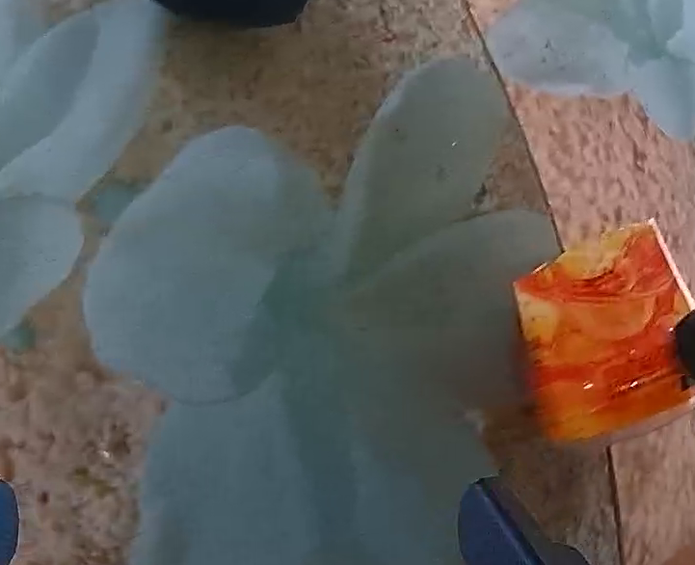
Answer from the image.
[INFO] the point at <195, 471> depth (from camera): 17.3 cm
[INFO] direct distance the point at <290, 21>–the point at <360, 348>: 11.3 cm
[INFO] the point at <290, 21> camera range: 18.9 cm
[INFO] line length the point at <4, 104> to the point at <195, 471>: 13.7 cm
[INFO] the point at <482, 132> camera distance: 21.7 cm
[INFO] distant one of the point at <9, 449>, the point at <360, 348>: the point at <360, 348>
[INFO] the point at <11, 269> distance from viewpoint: 16.2 cm
